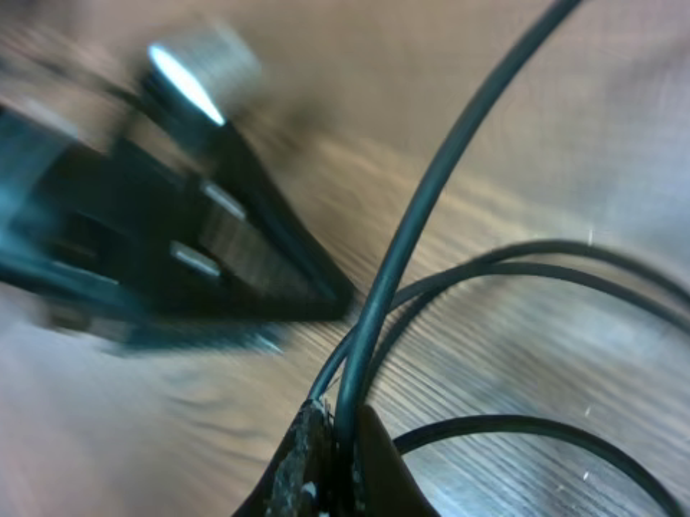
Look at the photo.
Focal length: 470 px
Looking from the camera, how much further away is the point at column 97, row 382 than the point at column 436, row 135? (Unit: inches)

My estimate is 5 in.

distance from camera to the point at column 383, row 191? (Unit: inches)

Depth: 9 in.

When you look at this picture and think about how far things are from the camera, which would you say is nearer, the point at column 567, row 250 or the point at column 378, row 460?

I'd say the point at column 378, row 460.

